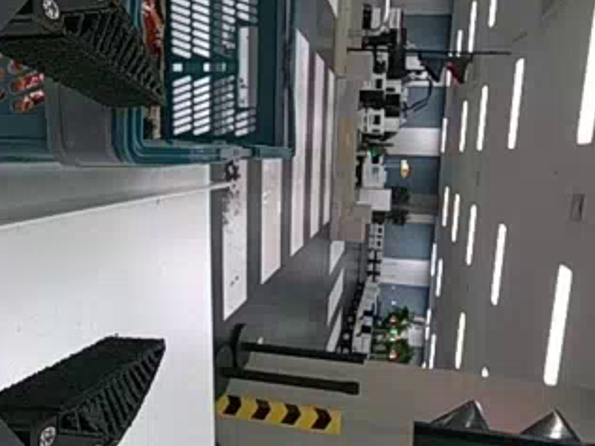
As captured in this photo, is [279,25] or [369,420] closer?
[279,25]

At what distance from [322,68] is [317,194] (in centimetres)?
162.2

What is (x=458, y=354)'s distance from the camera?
837.0 cm

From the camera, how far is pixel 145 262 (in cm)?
49.0

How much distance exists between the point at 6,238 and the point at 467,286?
28.591ft

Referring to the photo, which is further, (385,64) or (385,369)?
(385,64)

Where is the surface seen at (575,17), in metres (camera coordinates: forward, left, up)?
(3.957, -2.812, 2.082)

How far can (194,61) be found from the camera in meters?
0.47

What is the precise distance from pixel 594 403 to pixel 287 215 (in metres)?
2.79

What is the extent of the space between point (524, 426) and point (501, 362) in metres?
3.62

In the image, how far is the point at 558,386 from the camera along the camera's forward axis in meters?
2.77

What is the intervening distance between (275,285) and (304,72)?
222.2cm

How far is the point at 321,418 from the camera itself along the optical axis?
2.43 metres

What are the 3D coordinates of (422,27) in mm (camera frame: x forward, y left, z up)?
(12551, -3936, 6155)

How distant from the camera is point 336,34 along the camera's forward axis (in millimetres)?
5987

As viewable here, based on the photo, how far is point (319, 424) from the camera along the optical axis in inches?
95.31

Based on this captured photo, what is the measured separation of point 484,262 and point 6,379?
24.728ft

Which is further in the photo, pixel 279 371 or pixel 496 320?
pixel 496 320

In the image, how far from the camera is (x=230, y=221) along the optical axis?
2648 millimetres

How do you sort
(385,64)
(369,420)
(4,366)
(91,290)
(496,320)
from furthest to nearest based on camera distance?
(385,64)
(496,320)
(369,420)
(91,290)
(4,366)

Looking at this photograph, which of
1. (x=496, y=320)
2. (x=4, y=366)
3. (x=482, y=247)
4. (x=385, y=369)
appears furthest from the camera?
(x=482, y=247)

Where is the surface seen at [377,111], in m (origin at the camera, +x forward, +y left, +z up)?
(8.844, -1.759, 2.434)

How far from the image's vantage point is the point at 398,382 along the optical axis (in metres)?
2.83
